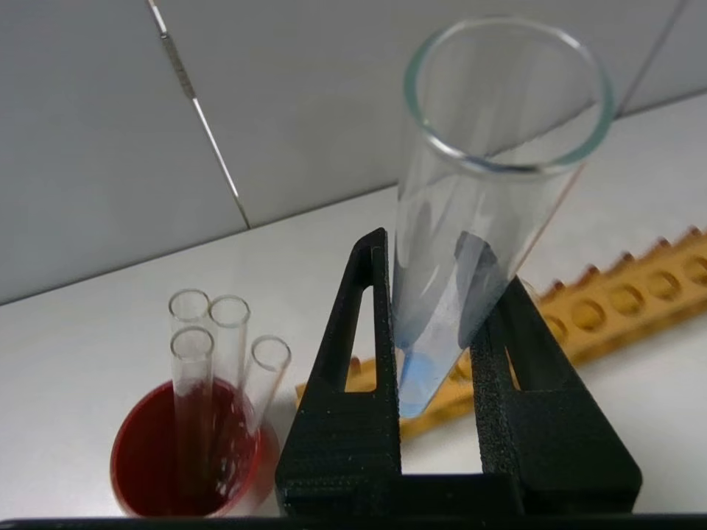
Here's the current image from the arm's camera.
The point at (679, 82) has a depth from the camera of 46.4cm.
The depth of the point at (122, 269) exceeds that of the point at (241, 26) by 14.9cm.
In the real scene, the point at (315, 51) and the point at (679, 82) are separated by 39.5cm, point to point.
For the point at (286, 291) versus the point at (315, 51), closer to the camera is the point at (315, 51).
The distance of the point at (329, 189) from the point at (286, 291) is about 10.0cm.
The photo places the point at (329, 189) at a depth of 43.2cm.
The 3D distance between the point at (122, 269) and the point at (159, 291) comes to 4.5cm.
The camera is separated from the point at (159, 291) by 42.0cm.
